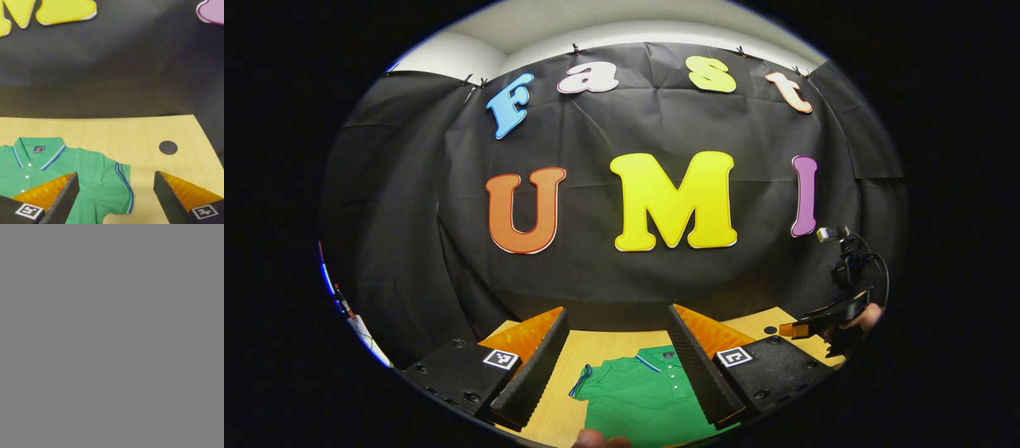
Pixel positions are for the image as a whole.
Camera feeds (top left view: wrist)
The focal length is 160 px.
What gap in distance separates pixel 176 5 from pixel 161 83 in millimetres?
239

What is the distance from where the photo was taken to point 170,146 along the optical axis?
420 millimetres

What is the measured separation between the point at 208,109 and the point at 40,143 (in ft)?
1.861

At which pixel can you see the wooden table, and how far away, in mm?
(107, 131), 487 mm

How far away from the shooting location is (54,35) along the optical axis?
0.304m

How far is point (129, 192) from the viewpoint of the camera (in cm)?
30.7

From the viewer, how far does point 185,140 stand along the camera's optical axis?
43.2 cm

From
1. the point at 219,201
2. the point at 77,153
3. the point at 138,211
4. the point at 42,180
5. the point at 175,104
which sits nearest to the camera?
the point at 219,201

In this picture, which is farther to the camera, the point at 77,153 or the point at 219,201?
the point at 77,153

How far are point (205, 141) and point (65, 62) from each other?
48.3cm

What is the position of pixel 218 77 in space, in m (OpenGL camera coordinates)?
(0.309, 0.110, -0.363)

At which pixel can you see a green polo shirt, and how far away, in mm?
(26,169), 351 mm

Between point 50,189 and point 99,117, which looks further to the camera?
point 99,117

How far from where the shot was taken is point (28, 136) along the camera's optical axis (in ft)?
1.526

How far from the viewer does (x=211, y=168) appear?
333 millimetres

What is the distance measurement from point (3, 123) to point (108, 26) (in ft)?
1.832

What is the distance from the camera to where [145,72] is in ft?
1.222

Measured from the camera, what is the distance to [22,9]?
9.88 inches

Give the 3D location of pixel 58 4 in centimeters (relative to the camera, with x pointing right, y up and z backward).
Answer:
(-12.3, 27.0, -24.9)
